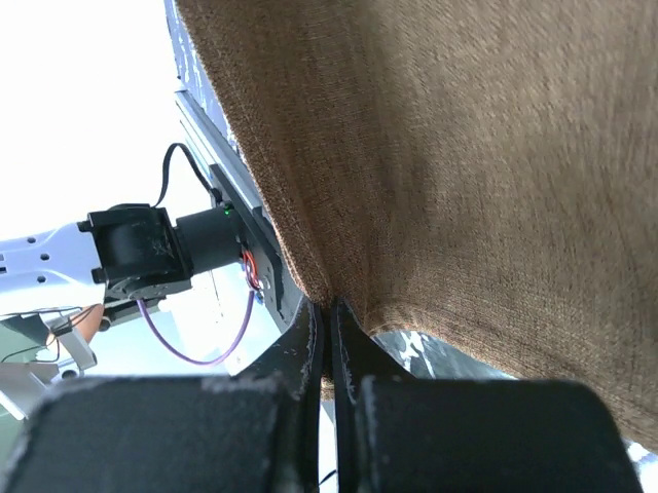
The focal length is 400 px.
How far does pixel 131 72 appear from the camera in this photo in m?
0.565

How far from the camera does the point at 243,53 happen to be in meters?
0.109

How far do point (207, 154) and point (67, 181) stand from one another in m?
0.270

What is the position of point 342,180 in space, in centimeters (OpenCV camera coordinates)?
(0.3, -2.4, 13.9)

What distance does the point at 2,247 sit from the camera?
1.015 ft

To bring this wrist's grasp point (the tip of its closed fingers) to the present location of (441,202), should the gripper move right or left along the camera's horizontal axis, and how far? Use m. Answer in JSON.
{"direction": "right", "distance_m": 0.038}

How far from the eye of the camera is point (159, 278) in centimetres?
37.8

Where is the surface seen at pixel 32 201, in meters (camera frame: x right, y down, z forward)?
(-0.462, -0.076, 0.612)

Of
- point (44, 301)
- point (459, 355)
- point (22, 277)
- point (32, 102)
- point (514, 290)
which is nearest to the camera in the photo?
point (514, 290)

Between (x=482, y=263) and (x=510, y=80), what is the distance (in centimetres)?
5.7

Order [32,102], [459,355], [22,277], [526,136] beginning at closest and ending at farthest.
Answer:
[526,136], [459,355], [22,277], [32,102]

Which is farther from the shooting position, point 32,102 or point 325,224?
point 32,102

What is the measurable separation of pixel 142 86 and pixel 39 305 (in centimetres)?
37.8

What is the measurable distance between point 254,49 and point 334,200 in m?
0.052

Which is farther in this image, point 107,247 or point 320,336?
point 107,247

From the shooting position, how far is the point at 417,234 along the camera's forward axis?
14.6 centimetres

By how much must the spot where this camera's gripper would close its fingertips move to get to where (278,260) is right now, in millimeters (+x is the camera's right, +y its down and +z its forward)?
(-48, -11, 217)

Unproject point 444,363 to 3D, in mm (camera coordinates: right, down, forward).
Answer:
(50, 50, 179)

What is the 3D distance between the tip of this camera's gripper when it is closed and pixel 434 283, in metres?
0.040

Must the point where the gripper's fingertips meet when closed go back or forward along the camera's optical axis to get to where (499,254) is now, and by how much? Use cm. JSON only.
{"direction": "back", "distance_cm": 2.1}

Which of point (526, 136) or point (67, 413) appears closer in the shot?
point (67, 413)

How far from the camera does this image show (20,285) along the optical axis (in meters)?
0.312

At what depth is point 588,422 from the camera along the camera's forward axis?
31 mm

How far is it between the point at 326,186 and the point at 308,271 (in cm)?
2.9

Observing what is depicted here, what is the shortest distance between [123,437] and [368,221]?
12.2cm

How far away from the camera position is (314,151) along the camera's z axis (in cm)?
13.2

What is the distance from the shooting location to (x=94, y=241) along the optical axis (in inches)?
13.63
